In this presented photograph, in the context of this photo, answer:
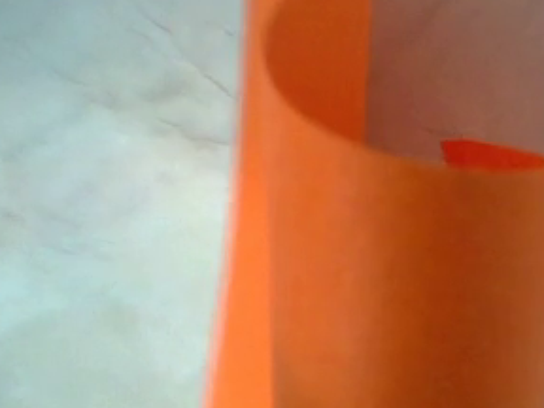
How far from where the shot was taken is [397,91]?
0.454ft

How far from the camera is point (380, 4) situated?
13.7cm

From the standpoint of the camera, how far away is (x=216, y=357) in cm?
20.0

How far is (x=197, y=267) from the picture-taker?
197 mm

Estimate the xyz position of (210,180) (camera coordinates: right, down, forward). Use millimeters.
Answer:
(-14, -6, 185)

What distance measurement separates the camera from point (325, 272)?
0.160ft

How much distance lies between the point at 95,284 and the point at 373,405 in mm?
199

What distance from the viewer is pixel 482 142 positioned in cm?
12.7

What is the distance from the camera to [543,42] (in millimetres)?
115

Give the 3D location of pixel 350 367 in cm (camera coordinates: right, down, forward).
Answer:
(0.5, 1.1, 4.8)

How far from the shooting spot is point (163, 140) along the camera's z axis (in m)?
0.195

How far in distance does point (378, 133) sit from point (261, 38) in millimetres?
29

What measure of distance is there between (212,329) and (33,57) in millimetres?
100

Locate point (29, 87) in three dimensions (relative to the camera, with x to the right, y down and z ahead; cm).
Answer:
(-7.2, -3.5, 23.9)

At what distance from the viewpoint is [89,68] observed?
21.2 centimetres

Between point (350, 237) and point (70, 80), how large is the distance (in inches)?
7.38
